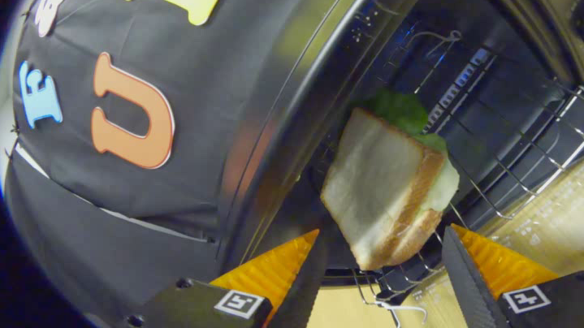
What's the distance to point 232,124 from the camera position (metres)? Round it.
I'd say 0.55 metres.
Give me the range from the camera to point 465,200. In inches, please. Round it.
It's about 7 inches away.
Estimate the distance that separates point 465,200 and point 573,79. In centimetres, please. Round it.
That's roughly 15 centimetres.
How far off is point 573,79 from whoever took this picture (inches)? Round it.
Depth: 3 inches.
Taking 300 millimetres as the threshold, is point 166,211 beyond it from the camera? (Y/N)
Y
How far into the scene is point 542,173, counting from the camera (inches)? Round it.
The depth is 5 inches.
